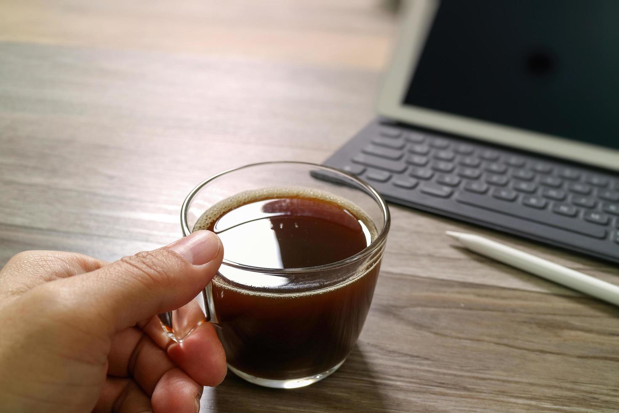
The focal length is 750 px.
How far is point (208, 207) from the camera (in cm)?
34.0
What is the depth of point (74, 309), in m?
0.259
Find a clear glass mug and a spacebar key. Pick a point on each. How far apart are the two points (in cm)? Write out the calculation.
Clear glass mug: pixel (280, 310), depth ≈ 29.1 cm
Spacebar key: pixel (531, 214), depth ≈ 42.6 cm
Difference across the image ≈ 14.2 cm
Depth difference = 42.6 - 29.1 = 13.5 cm
Total distance = sqrt(difference across the image^2 + depth difference^2) = sqrt(14.2^2 + 13.5^2) = 19.6 cm
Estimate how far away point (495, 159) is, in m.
0.488
